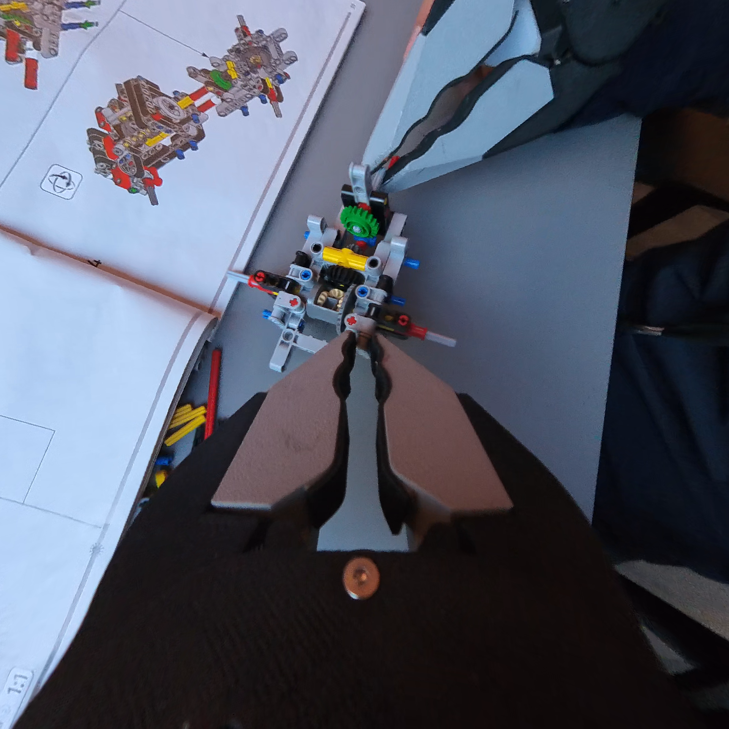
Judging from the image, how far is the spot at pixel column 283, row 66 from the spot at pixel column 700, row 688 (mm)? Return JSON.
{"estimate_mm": 574}
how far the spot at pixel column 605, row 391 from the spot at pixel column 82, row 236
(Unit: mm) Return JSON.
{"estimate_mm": 368}
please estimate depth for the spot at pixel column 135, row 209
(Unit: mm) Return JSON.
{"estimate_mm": 175}
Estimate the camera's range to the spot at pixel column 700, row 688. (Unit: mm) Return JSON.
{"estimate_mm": 251}
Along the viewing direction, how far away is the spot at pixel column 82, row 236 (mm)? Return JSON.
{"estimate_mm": 167}
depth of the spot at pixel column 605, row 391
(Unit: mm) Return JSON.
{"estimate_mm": 246}
